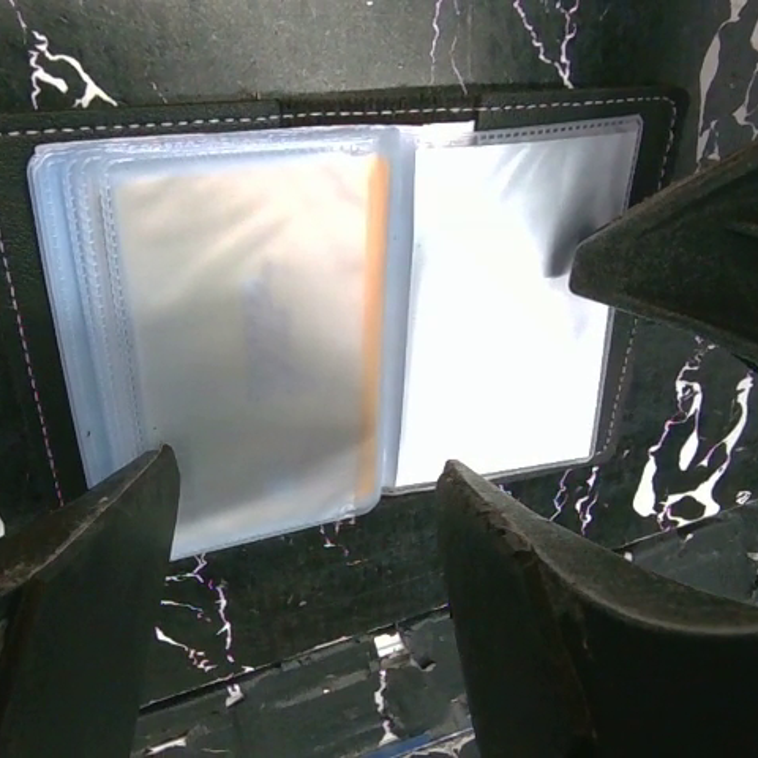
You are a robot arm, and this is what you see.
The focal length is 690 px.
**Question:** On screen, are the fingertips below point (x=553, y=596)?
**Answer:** no

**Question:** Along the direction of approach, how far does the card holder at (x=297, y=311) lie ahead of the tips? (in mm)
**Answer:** ~29mm

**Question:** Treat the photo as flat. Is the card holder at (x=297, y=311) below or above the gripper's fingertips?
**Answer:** above

